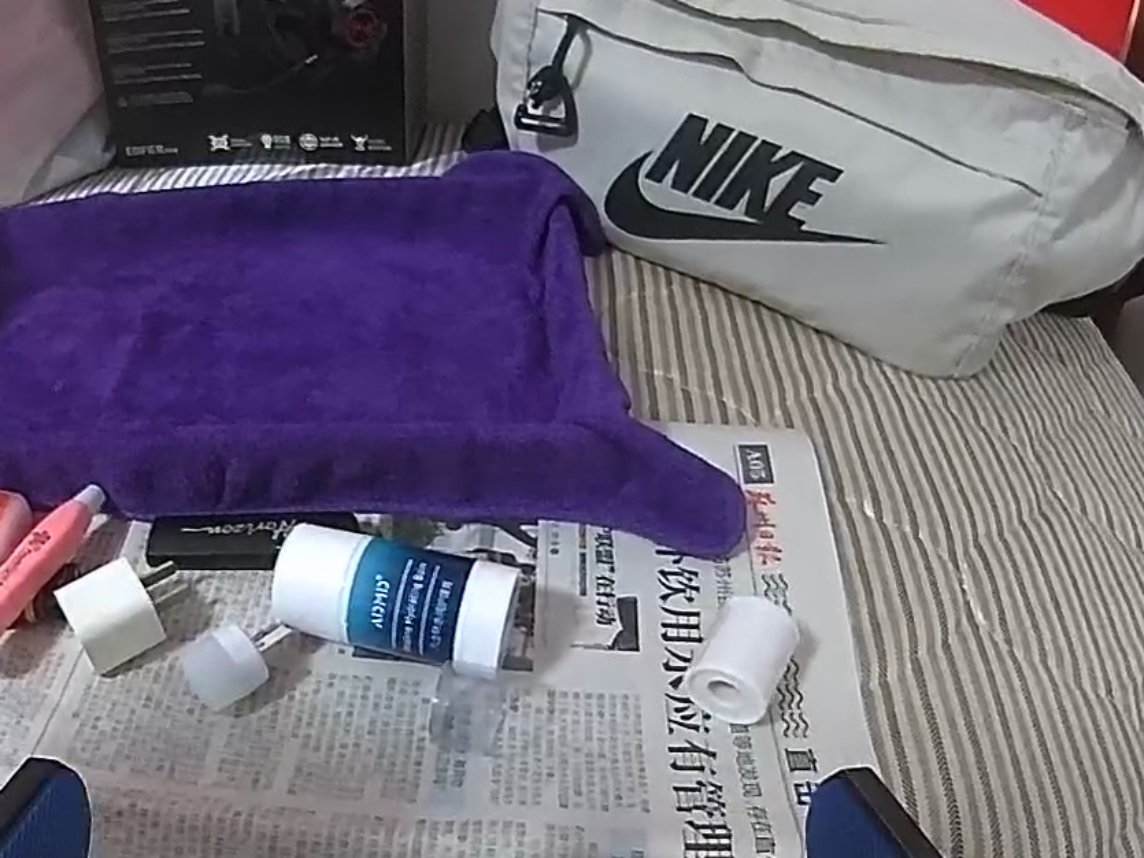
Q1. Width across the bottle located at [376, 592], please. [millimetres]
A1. About 34 mm.

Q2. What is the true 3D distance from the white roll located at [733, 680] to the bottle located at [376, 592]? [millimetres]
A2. About 113 mm apart.

